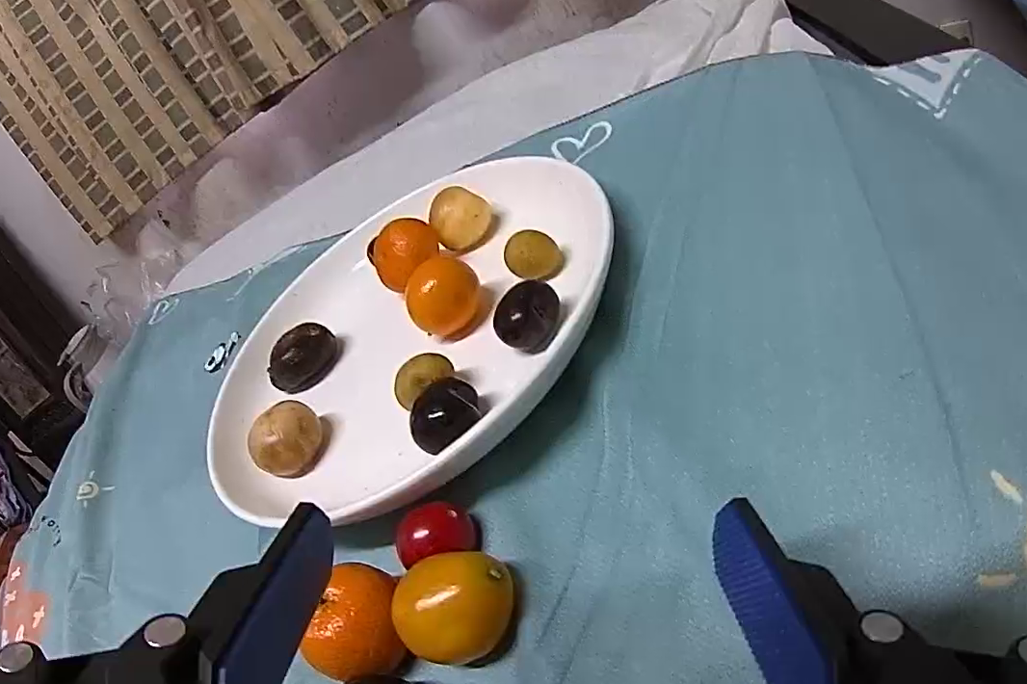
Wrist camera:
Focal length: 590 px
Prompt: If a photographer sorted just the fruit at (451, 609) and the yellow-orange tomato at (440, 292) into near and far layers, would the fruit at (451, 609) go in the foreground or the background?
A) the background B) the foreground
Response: B) the foreground

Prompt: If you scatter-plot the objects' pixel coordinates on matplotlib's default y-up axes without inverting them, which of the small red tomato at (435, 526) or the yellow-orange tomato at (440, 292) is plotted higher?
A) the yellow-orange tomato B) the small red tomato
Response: B) the small red tomato

